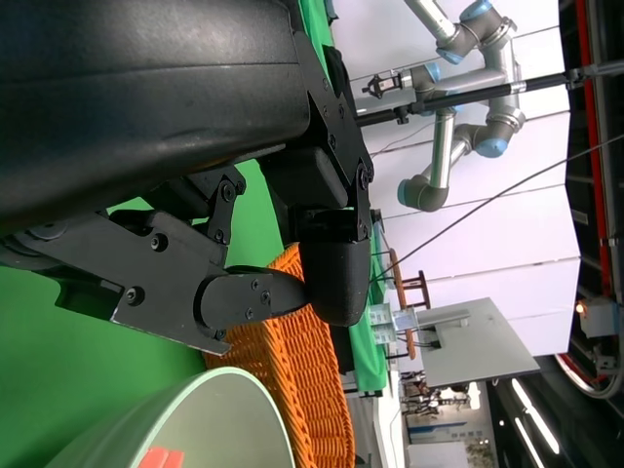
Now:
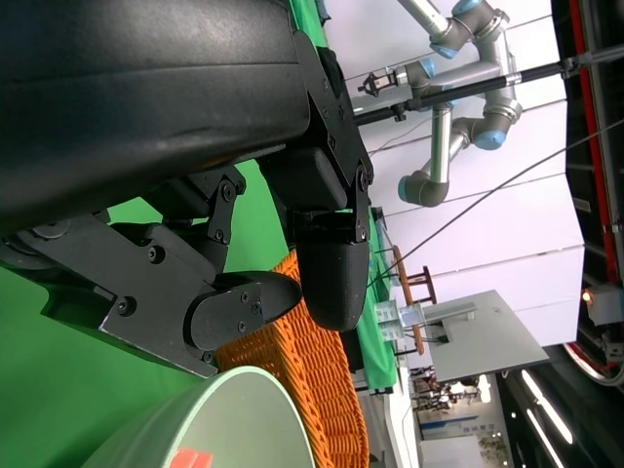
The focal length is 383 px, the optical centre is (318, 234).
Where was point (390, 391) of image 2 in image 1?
[380, 394]
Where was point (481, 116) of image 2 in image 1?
[483, 123]
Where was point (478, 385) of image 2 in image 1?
[468, 392]
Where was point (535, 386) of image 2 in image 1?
[525, 395]
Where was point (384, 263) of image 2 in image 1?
[380, 266]
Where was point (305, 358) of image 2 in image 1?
[295, 358]
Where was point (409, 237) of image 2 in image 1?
[407, 241]
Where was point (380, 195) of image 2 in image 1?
[379, 198]
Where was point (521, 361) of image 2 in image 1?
[511, 370]
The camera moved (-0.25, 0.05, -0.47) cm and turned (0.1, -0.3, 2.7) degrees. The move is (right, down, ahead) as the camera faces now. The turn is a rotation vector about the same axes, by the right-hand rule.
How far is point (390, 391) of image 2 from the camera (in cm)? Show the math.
Match in image 1: (380, 394)
Lens distortion: small
Without the rotation = (380, 394) rotated by (-0.1, 0.3, -2.7) degrees = (390, 392)
Parallax in y = 392 - 391 = 1 px, too small to triangulate
Depth by eye ~ 100.6 cm
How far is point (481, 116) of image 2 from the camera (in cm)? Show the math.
Match in image 1: (483, 123)
Lens distortion: small
Without the rotation = (483, 123) rotated by (-0.1, 0.3, -2.7) degrees = (480, 116)
Parallax in x = 480 - 481 = -1 px, too small to triangulate
Depth by eye ~ 167.9 cm
